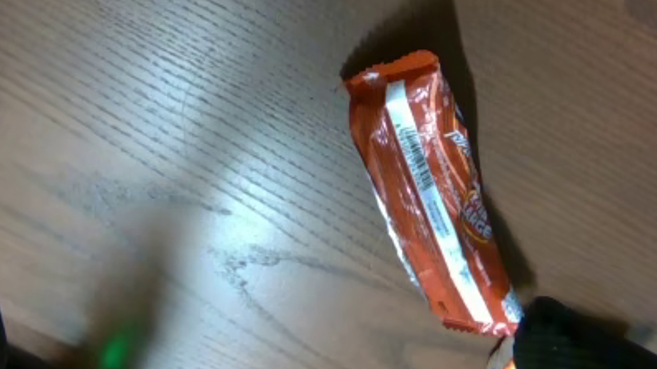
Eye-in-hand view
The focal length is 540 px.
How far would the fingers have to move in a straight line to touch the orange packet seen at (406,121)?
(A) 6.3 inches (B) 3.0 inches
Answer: A
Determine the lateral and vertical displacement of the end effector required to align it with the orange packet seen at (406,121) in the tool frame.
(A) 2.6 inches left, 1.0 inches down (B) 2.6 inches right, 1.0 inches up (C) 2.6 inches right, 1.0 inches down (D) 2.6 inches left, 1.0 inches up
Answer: C
